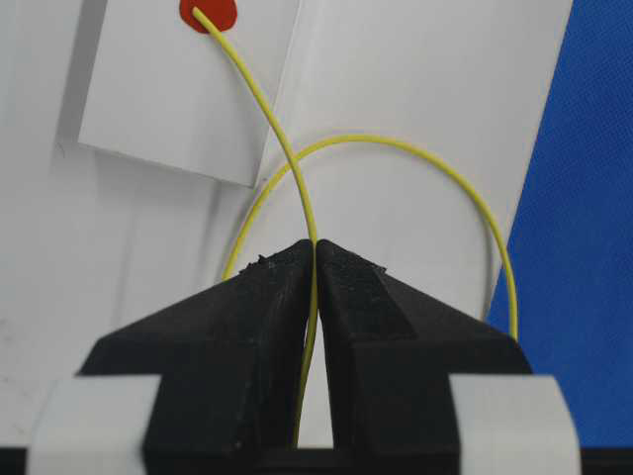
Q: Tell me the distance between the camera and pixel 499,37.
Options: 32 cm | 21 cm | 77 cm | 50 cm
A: 21 cm
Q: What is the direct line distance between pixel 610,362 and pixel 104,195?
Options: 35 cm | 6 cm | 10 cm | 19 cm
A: 19 cm
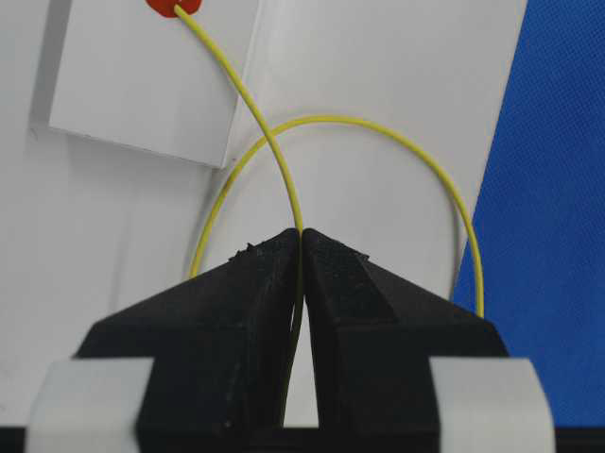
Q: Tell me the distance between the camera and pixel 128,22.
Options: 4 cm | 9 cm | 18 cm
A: 18 cm
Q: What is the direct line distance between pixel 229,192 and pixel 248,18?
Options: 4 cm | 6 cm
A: 6 cm
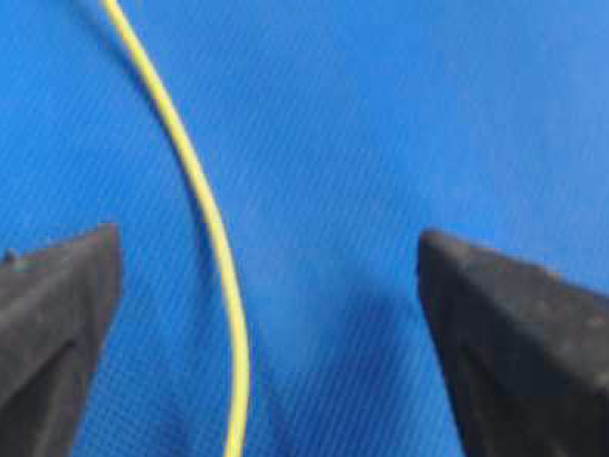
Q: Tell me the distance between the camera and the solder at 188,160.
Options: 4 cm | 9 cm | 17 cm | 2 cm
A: 17 cm
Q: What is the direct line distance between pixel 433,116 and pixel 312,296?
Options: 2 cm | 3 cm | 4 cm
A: 4 cm
